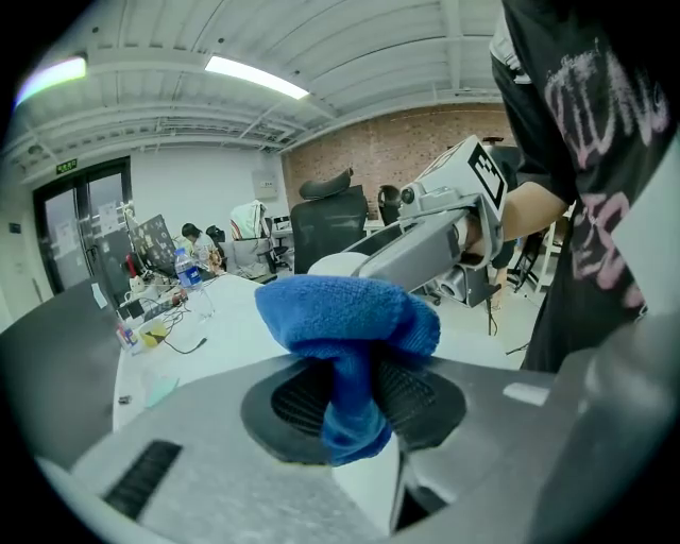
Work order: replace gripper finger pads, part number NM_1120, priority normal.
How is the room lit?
By bright ceiling strip lights

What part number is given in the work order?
NM_1120

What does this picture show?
A gripper holds a bunched blue cloth in an office with desks and chairs, while a person in a black printed shirt stands on the right with a hand on another device.

Give me the depth of the bunched blue cloth seen at (x=345, y=318). (in feet) Tell me briefly.
Close to 0.2 ft.

